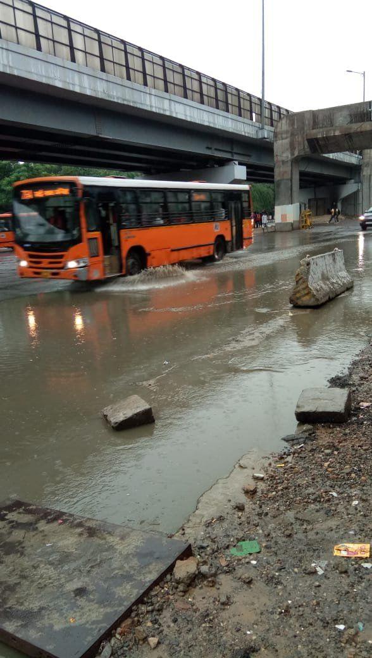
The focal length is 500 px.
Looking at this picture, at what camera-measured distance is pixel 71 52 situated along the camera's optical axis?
69.4ft

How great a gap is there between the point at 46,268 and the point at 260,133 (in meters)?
29.1

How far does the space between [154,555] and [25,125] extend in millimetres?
21010

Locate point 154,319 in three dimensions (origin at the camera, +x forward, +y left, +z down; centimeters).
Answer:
(987, 63, -19)

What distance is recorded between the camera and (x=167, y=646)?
226 cm

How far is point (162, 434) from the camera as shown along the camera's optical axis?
4738 mm

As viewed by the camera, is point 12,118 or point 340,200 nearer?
point 12,118

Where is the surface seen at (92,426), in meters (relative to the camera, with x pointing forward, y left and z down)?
(5.00, 0.94, 0.98)

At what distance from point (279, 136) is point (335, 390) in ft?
124

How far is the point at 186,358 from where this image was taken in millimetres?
7035

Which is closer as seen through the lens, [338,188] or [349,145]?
[349,145]

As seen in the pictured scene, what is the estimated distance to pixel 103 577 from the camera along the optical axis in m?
2.64

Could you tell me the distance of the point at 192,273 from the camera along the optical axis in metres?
17.0

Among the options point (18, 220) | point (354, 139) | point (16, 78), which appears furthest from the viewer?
point (354, 139)

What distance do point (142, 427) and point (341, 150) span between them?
39391 mm

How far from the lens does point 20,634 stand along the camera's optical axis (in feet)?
7.61

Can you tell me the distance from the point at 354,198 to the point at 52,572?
239 ft

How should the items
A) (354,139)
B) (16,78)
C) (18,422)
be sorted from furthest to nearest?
1. (354,139)
2. (16,78)
3. (18,422)

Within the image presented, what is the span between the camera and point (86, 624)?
234 centimetres

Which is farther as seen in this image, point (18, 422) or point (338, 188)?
point (338, 188)

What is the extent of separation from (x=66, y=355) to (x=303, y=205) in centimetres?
6930

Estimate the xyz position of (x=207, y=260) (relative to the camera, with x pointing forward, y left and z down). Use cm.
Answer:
(2073, -91, -286)

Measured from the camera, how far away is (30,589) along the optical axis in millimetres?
2607
